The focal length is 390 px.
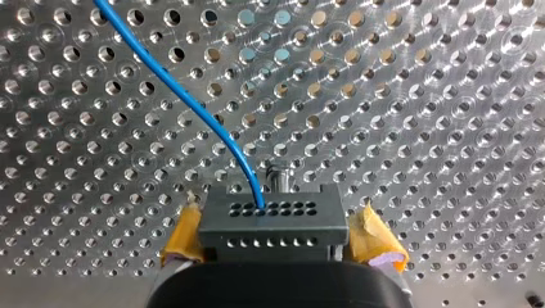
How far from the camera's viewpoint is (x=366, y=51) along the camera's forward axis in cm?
22.1

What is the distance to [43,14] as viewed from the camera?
8.35 inches

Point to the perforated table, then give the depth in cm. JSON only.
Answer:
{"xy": [417, 96], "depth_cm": 23.4}

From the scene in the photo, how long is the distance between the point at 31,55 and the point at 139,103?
0.06 meters

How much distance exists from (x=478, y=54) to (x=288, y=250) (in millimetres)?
175

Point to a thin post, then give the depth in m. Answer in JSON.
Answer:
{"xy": [276, 173], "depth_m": 0.254}

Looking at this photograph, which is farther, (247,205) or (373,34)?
(373,34)

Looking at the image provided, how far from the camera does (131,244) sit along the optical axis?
292 millimetres

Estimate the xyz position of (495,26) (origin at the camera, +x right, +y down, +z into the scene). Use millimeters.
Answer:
(122, -76, 214)

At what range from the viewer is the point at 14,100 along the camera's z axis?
0.24 meters

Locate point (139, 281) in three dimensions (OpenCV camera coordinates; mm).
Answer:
(-108, 94, 311)

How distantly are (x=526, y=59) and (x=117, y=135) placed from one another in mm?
249

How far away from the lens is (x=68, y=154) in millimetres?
255

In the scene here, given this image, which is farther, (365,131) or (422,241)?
(422,241)

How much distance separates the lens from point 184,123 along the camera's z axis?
0.805 feet

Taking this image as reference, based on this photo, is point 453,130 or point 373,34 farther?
point 453,130

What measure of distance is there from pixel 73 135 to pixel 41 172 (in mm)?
40

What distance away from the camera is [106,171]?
0.856ft

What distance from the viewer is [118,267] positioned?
0.998ft
